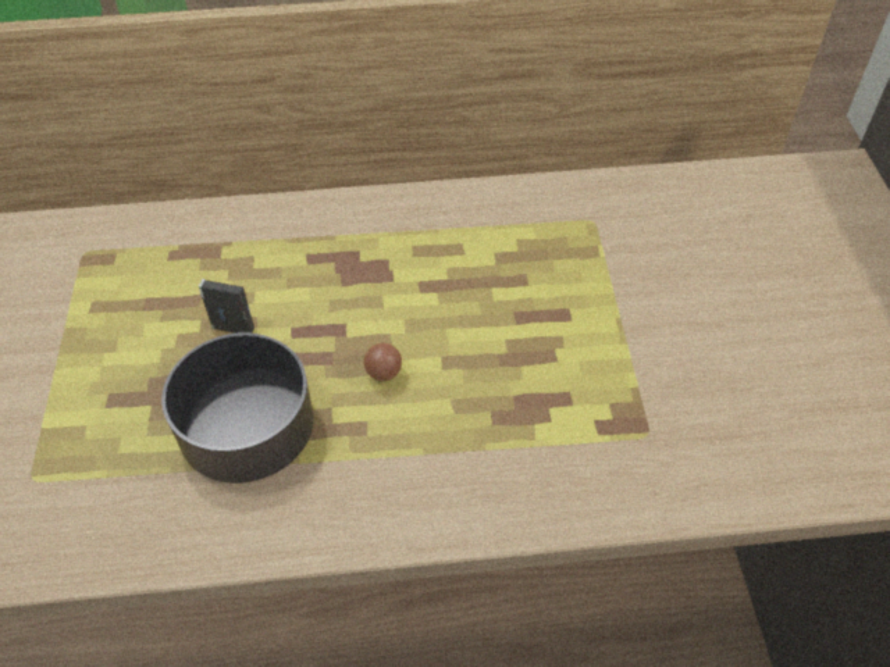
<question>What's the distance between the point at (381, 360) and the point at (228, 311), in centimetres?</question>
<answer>18</answer>
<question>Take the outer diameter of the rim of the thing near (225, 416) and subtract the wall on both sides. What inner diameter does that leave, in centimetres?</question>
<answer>13</answer>
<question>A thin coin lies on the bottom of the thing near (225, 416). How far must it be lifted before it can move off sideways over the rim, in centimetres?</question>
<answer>6</answer>
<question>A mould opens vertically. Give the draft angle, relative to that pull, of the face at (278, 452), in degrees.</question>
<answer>0</answer>
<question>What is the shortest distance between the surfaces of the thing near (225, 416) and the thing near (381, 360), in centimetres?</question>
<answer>6</answer>
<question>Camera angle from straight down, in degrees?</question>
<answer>39</answer>
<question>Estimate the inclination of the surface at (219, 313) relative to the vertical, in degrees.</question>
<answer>0</answer>
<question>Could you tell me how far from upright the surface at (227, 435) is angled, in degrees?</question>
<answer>90</answer>
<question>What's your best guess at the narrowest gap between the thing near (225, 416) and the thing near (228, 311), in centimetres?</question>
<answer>4</answer>
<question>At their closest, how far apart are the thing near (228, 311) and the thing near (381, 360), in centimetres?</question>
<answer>13</answer>
